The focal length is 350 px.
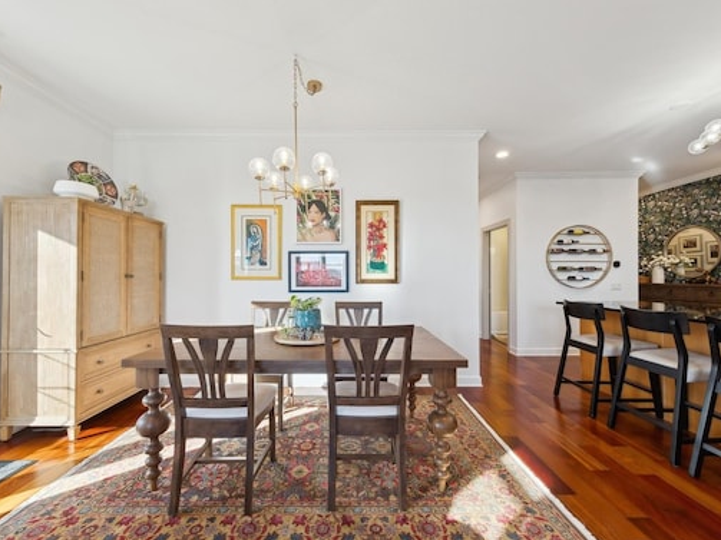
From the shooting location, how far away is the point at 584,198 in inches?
203

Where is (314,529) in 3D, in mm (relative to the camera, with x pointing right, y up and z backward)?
(-215, -1200, -1567)

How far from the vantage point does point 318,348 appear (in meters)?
2.05

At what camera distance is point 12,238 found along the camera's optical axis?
2.41m

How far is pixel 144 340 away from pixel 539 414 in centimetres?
356

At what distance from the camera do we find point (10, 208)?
2419mm

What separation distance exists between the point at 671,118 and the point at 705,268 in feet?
10.2

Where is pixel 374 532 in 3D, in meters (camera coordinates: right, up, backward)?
(0.06, -1.20, -1.55)

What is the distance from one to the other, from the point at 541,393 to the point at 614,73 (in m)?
2.81

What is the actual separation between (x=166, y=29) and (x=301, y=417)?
2840 millimetres

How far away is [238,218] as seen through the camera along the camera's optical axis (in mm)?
3662

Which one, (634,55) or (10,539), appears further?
(634,55)

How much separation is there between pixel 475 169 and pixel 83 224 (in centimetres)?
353

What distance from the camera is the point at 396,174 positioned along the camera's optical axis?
3727 mm

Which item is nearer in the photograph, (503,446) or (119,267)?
(503,446)

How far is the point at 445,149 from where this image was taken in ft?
12.2

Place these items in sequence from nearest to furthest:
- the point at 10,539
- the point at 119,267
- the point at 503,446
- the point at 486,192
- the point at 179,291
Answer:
the point at 10,539 → the point at 503,446 → the point at 119,267 → the point at 179,291 → the point at 486,192

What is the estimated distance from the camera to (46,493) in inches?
71.7

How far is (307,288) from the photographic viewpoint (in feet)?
12.0

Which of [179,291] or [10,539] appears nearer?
[10,539]

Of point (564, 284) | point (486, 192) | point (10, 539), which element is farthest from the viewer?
point (486, 192)

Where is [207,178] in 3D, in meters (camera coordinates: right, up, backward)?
(-1.63, 0.96, -3.68)

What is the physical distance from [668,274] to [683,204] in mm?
1106
